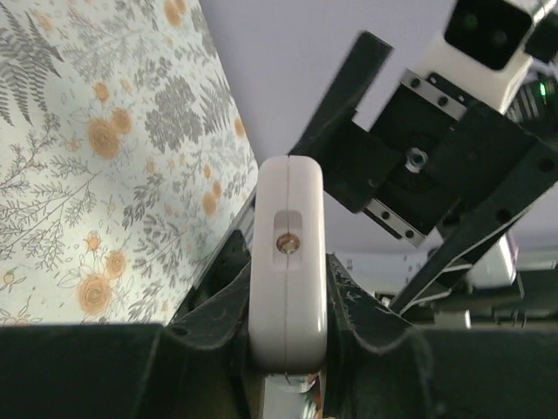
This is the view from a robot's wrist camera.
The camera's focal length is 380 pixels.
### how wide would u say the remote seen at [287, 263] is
16 mm

